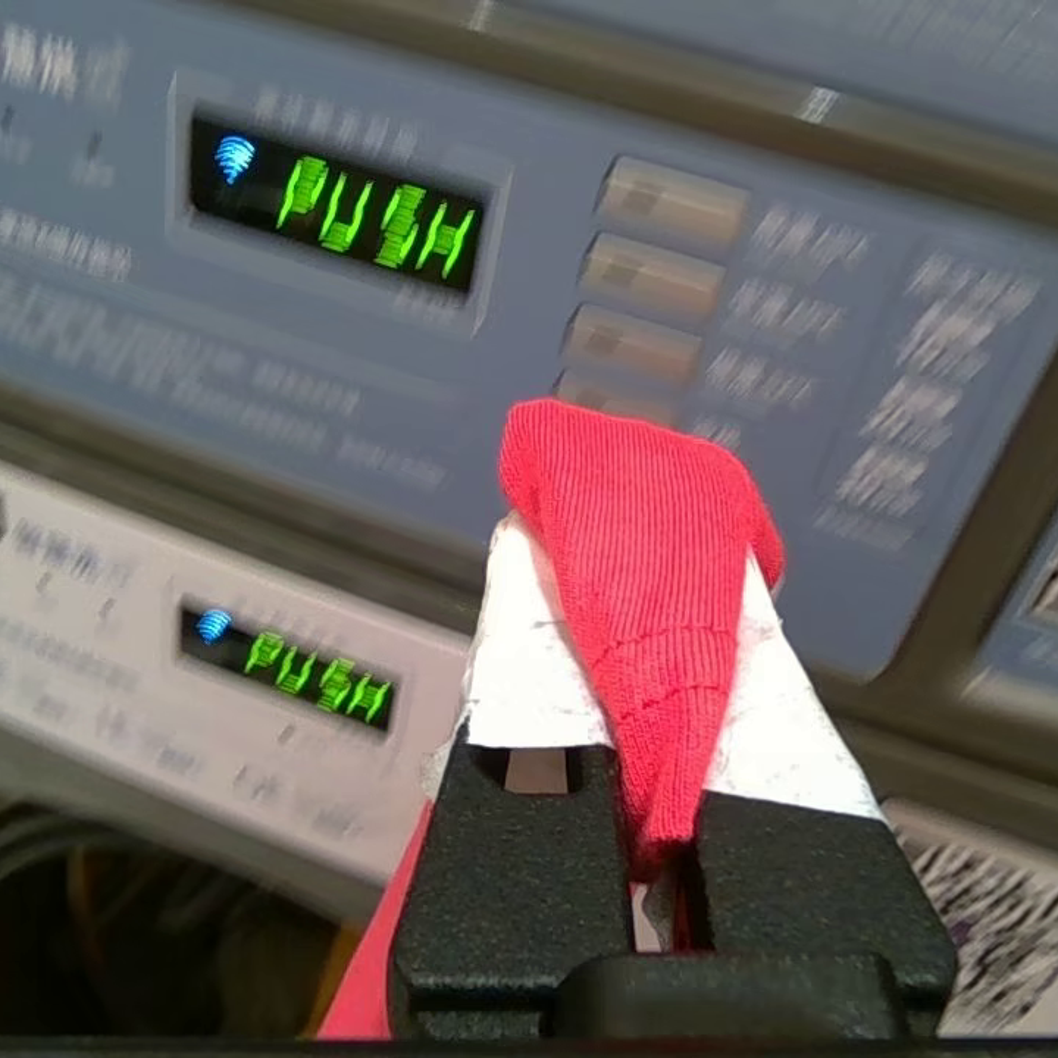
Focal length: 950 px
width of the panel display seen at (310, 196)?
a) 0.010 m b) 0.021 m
b) 0.021 m
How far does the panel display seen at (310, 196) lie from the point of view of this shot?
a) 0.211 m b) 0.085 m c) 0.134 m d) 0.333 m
a) 0.211 m
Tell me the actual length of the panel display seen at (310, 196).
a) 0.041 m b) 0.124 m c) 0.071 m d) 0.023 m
c) 0.071 m
